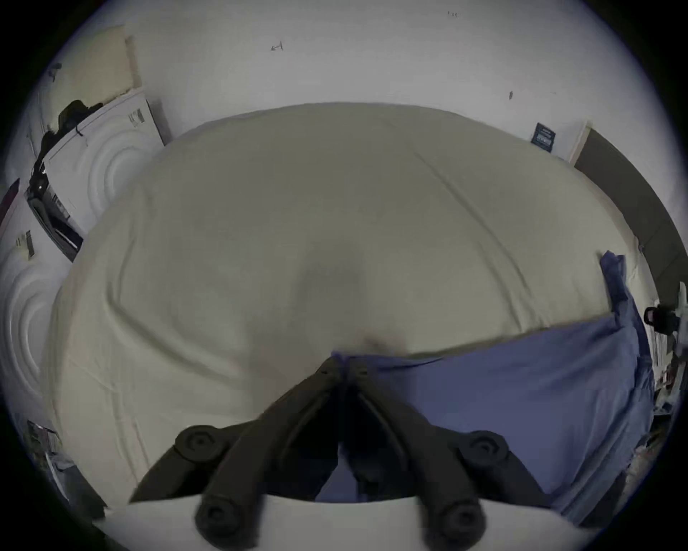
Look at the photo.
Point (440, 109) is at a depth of 23.9 in.
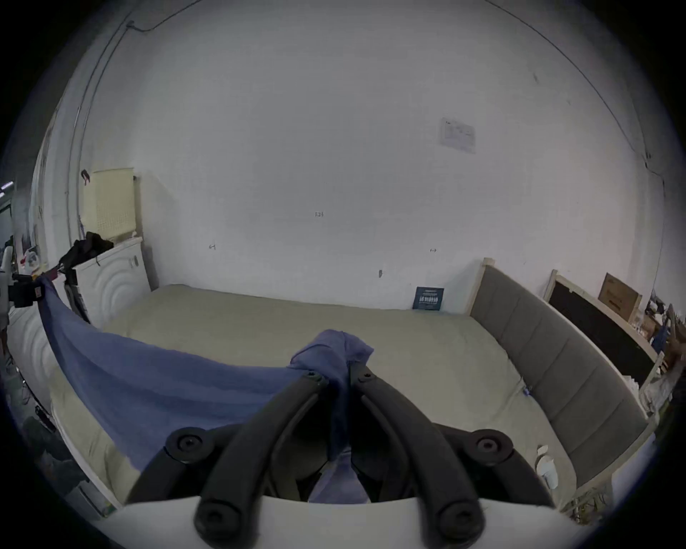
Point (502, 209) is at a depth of 36.4 in.
